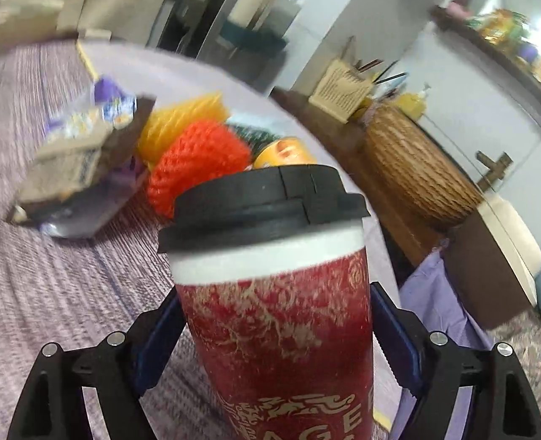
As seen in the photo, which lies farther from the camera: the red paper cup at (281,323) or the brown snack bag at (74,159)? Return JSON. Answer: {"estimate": "brown snack bag"}
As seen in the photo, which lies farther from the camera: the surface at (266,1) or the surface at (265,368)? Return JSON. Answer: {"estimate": "surface at (266,1)"}
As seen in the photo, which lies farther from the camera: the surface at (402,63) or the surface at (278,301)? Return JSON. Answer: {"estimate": "surface at (402,63)"}
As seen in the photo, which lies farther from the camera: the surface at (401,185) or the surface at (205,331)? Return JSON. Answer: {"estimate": "surface at (401,185)"}
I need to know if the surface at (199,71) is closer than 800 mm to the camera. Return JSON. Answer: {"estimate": true}
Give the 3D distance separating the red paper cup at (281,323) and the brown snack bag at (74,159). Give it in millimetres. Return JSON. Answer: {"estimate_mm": 161}
